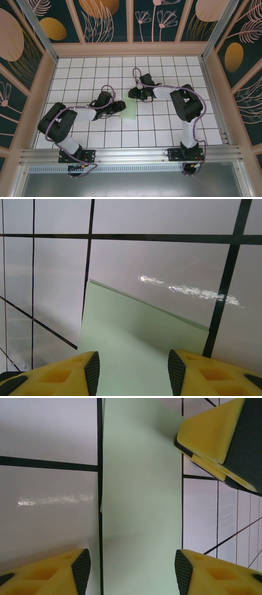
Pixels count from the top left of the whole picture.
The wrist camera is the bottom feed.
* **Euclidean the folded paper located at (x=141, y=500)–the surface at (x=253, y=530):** 41.9cm
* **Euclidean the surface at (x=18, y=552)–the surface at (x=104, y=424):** 8.7cm
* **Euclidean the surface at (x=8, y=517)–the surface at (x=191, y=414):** 19.3cm
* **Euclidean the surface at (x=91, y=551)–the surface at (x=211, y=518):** 18.4cm
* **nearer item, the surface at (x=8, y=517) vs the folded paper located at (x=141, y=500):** the surface at (x=8, y=517)
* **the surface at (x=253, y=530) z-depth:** 40.6cm
